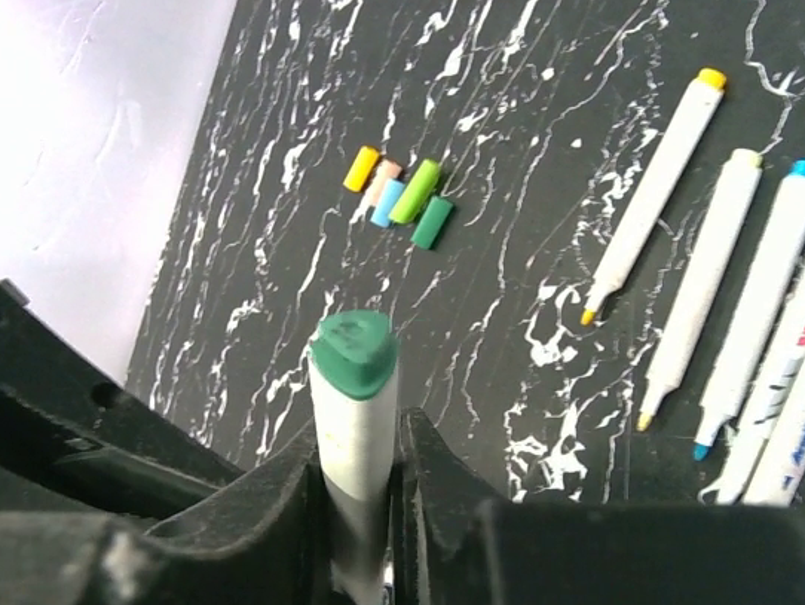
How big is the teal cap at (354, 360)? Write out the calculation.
Real size ≈ 1.2 cm
Endpoints: (354, 311), (354, 399)
Size in pixels = 399 - 311 = 88 px
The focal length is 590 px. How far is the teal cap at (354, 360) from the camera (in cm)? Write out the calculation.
Distance from the camera = focal length · real size / size in pixels = 590 · 1.2 / 88 = 8.0 cm
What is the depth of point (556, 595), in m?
0.031
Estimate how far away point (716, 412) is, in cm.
21.2
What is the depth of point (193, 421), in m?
0.571
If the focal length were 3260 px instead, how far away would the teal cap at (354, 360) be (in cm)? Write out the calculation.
Distance from the camera = focal length · real size / size in pixels = 3260 · 1.2 / 88 = 44.5 cm
